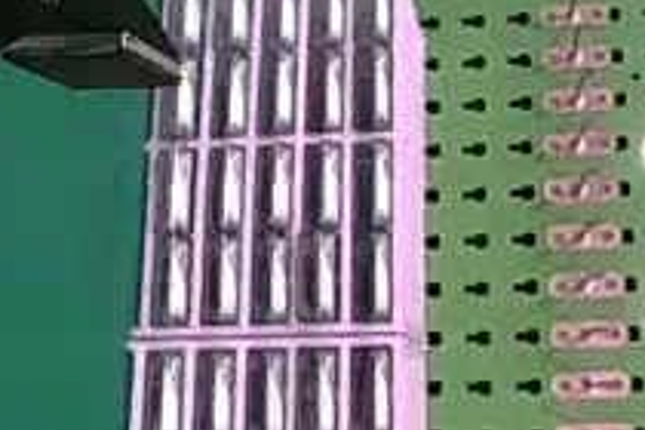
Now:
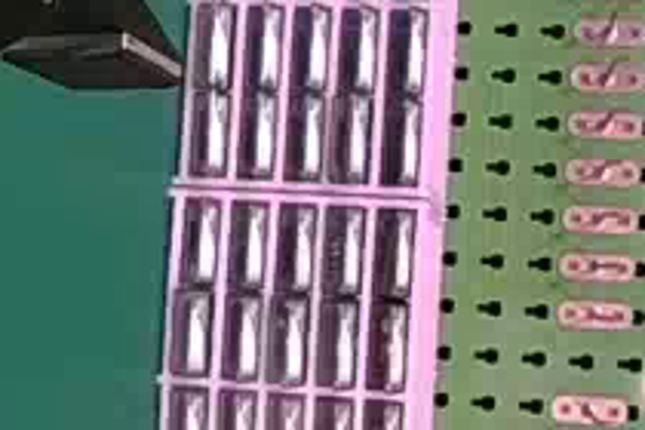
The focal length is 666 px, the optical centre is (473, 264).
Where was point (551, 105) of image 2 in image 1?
[525, 221]
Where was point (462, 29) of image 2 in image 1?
[430, 152]
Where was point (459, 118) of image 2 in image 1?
[432, 241]
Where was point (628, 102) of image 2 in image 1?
[604, 212]
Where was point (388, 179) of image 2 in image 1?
[360, 315]
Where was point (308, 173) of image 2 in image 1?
[276, 315]
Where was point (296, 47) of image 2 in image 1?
[258, 186]
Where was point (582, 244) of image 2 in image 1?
[572, 361]
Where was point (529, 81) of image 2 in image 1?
[502, 198]
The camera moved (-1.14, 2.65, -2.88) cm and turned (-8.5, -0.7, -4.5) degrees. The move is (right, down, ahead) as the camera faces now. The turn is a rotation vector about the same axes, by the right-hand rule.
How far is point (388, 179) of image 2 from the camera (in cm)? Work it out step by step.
Match in image 1: (360, 315)
Lens distortion: small
With the camera's turn undone = (360, 315) rotated by (8.5, 0.7, 4.5) degrees = (369, 207)
Parallax in y = 207 - 179 = 28 px
Pixels from centre = 207 - 264 = -57 px
Depth = (focal length * move down - pixels from centre * move ahead) / parallax = (666 * 2.65 - (-57) * (-2.88)) / 28 = (1764.9 - 164.16) / 28 = 1600.74 / 28 = 57.2 cm
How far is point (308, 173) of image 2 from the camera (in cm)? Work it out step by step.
Match in image 1: (276, 315)
Lens distortion: small
With the camera's turn undone = (276, 315) rotated by (8.5, 0.7, 4.5) degrees = (285, 201)
Parallax in y = 201 - 173 = 28 px
Pixels from centre = 201 - 264 = -63 px
Depth = (focal length * move down - pixels from centre * move ahead) / parallax = (666 * 2.65 - (-63) * (-2.88)) / 28 = (1764.9 - 181.44) / 28 = 1583.46 / 28 = 56.6 cm
